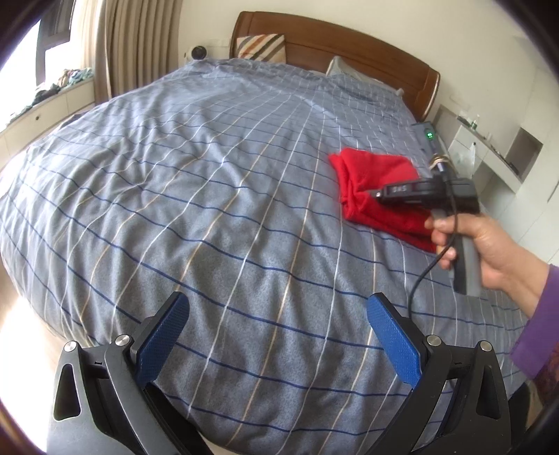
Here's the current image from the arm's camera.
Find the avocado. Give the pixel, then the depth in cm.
I can't tell, because I don't see any avocado.
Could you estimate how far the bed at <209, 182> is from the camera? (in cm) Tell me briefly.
The z-distance from the camera to the bed at <209, 182> is 28.3 cm.
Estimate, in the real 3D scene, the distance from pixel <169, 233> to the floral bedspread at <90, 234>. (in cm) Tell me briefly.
I can't find the floral bedspread in this picture.
